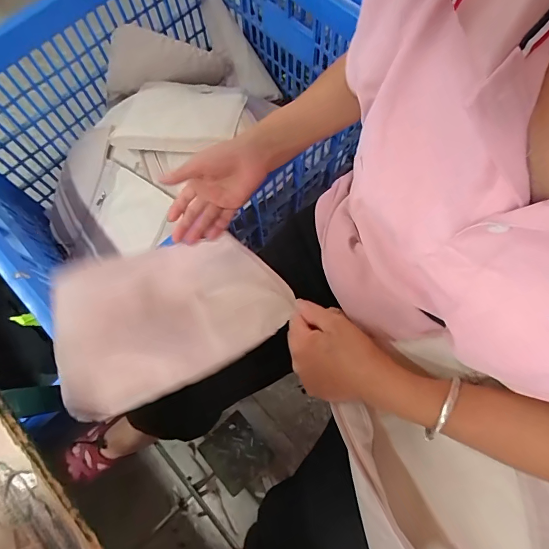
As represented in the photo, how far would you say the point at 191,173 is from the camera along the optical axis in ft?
1.61

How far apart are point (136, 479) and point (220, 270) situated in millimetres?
722

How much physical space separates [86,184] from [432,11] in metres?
0.87

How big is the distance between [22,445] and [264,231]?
0.73 meters

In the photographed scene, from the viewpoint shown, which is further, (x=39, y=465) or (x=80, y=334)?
(x=80, y=334)

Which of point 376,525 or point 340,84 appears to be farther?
point 340,84

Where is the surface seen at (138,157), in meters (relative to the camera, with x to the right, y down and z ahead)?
(-0.301, -0.259, 0.863)

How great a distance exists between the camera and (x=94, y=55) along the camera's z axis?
931 millimetres

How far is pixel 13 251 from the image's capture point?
0.70 metres

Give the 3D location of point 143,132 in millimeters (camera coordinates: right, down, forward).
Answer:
(-290, -314, 861)

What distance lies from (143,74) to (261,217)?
0.49m

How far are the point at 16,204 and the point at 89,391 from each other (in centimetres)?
85.6

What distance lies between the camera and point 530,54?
169 mm

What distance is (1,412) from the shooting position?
1.061ft

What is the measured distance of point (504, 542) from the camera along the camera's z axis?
0.39 meters

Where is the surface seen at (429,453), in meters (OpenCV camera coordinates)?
(0.168, 0.195, 0.423)

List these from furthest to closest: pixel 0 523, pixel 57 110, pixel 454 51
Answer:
pixel 57 110 → pixel 0 523 → pixel 454 51

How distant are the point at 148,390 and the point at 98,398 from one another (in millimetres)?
49

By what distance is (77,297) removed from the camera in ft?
1.69

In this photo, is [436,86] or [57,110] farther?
[57,110]

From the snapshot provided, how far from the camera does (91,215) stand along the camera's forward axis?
0.90 m

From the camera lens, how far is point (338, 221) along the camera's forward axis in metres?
0.47

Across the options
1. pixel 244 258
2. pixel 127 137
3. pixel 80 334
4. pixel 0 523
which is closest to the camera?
pixel 0 523
